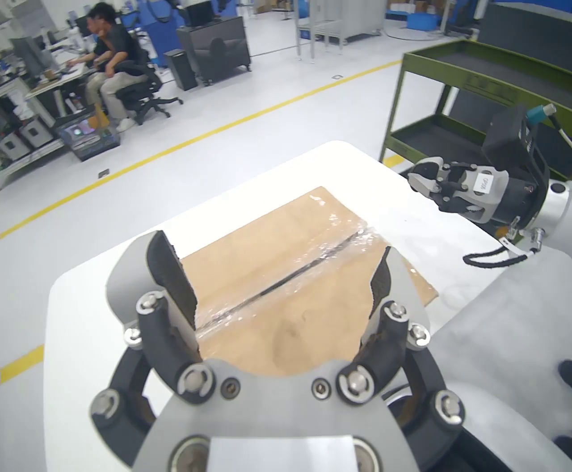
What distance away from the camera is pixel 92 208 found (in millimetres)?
1685

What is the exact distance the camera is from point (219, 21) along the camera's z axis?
2.508 metres

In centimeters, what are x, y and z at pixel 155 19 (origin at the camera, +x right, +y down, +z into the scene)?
(-174.8, -308.6, 274.5)

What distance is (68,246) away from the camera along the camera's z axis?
4.840 feet

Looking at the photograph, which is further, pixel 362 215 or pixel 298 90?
pixel 298 90

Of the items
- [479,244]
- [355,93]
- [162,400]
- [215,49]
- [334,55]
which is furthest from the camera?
[334,55]

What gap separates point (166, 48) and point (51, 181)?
2947 millimetres

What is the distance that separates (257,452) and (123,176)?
2403mm

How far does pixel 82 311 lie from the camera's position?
48.5cm

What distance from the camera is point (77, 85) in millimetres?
2122

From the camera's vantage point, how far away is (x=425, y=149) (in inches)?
36.39

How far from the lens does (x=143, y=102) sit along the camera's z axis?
2.466 meters

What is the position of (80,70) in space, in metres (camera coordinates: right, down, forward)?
(-2.032, -1.708, 1.963)

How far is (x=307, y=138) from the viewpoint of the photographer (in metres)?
1.890

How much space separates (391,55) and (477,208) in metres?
3.901

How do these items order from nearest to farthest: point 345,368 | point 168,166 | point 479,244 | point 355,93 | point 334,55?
point 345,368 → point 479,244 → point 168,166 → point 355,93 → point 334,55

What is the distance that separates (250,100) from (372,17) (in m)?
2.886

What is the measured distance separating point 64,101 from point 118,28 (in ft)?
3.098

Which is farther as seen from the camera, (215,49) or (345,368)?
(215,49)

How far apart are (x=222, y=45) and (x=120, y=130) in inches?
67.30

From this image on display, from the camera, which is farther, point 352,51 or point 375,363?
point 352,51

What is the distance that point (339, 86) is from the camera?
2.439 m

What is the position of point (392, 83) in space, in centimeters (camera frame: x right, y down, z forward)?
(131.1, -178.2, 236.0)
